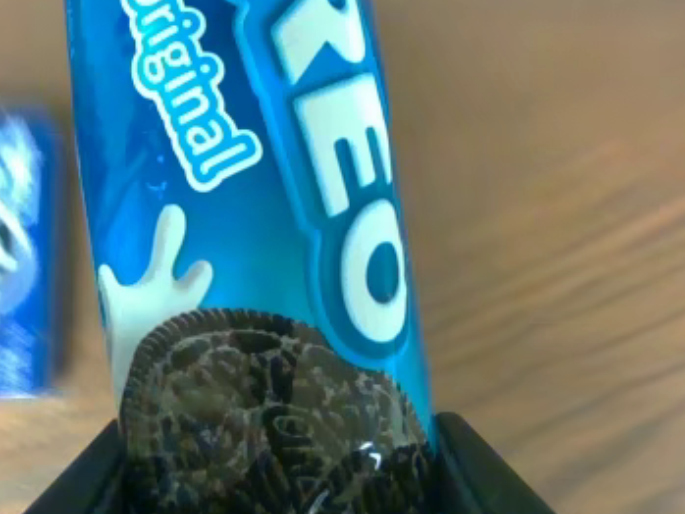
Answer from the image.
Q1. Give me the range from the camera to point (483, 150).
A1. 231 millimeters

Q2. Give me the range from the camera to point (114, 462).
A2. 73 millimeters

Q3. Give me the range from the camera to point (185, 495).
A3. 69 millimeters

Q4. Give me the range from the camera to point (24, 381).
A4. 163 millimeters

